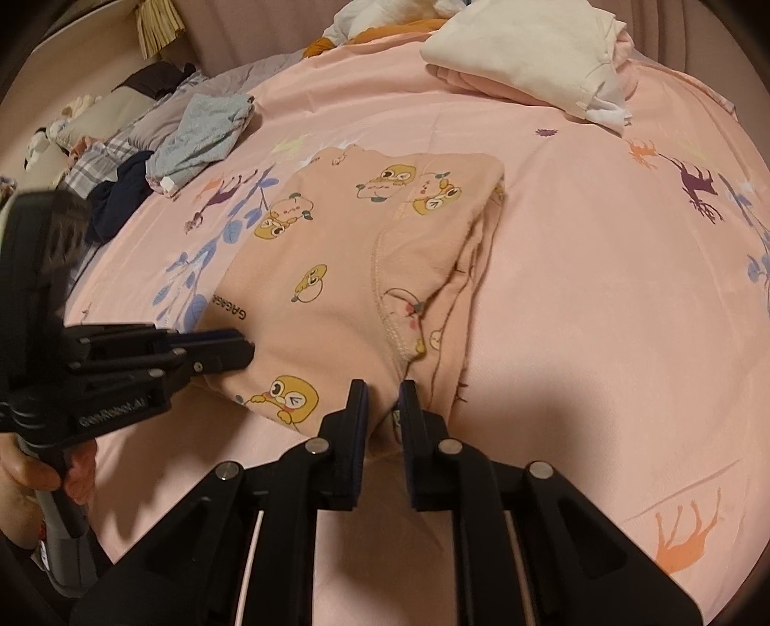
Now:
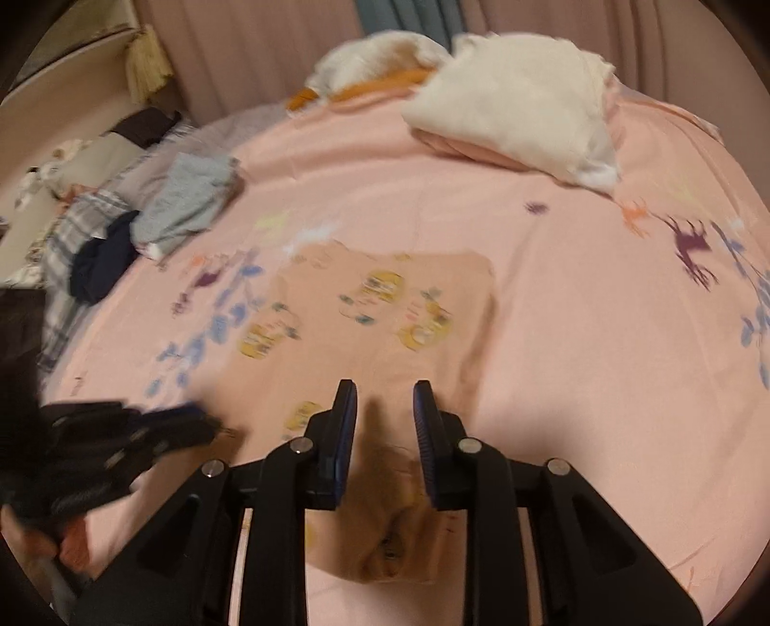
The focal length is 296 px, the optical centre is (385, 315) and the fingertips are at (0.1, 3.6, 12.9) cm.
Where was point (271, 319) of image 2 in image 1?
[286, 206]
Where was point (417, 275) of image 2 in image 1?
[430, 165]
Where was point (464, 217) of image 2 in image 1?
[477, 134]
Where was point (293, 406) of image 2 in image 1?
[303, 271]
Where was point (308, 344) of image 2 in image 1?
[321, 221]
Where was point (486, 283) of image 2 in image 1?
[496, 169]
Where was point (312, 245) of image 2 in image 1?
[330, 148]
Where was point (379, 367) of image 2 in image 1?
[389, 231]
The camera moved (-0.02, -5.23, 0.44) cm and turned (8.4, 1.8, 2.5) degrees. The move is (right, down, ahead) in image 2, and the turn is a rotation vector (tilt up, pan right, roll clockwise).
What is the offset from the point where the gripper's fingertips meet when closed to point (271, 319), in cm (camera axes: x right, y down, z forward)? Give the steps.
In image 1: (286, 206)
Lens distortion: too large to triangulate
Depth by eye ≈ 21.0 cm
Right of the camera ≈ -8.6 cm
Down from the camera ≈ 0.3 cm
Offset = (right, down, depth) - fingertips = (-8.6, 0.3, 21.0) - (0.1, 3.6, 12.9) = (-8.7, -3.3, 8.1) cm
Between the fingers? no
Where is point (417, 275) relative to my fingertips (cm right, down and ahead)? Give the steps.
In image 1: (430, 165)
Lens distortion: too large to triangulate
Depth by eye ≈ 20.4 cm
Right of the camera = (x - centre x) * depth / focal length = (417 - 385) * 20.4 / 296 = 2.2 cm
Down from the camera = (y - centre y) * depth / focal length = (275 - 315) * 20.4 / 296 = -2.8 cm
Offset = (right, down, depth) - fingertips = (2.2, -2.8, 20.4) - (0.1, 3.6, 12.9) = (2.1, -6.4, 7.5) cm
Between the fingers? no
